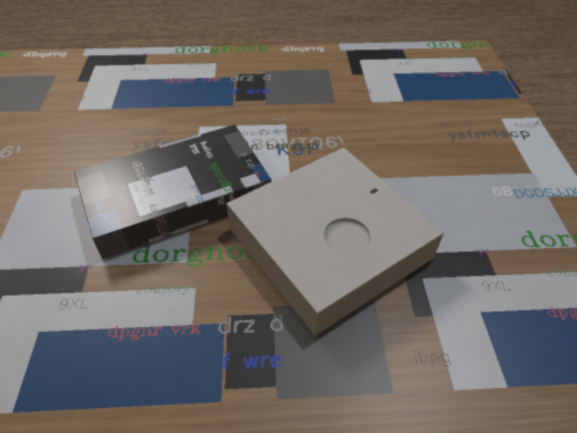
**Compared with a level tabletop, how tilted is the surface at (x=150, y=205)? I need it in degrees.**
approximately 0 deg

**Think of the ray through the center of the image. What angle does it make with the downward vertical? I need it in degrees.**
approximately 41 deg

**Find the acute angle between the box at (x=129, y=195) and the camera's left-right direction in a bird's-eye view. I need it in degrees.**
approximately 26 deg

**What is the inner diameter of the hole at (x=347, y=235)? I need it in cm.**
approximately 4.2cm

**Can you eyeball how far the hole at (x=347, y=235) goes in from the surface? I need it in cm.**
approximately 0.4cm

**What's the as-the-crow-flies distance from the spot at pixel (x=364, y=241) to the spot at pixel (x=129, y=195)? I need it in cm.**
approximately 23.4cm

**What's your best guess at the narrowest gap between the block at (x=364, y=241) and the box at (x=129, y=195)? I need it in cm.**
approximately 0.9cm

